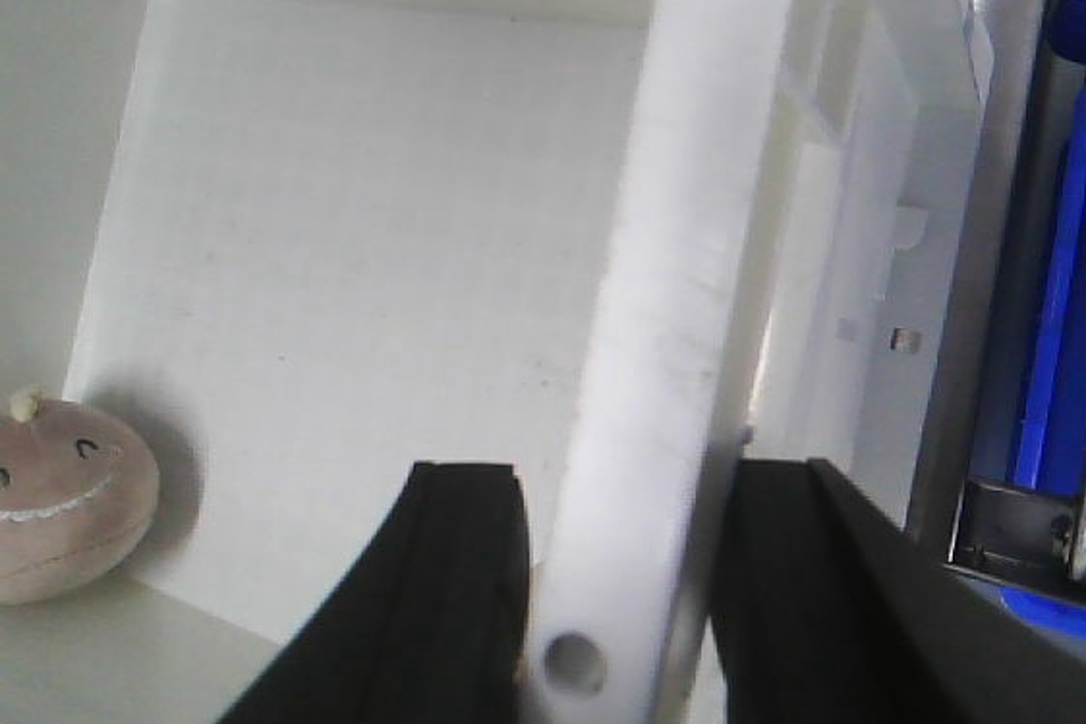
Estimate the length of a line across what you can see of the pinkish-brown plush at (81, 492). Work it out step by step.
Actual size ~ 7.1 cm
Edges: (81, 404), (81, 587)
Size in the image = 587 - 404 = 183 px
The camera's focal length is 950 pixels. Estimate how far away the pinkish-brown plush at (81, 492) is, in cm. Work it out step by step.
Depth = focal length * actual size / size in the image = 950 * 7.1 / 183 = 36.9 cm
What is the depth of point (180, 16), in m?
0.437
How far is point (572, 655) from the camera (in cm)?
9.5
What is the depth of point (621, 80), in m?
0.367
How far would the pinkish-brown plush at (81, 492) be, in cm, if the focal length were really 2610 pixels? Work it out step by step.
Depth = focal length * actual size / size in the image = 2610 * 7.1 / 183 = 101.3 cm
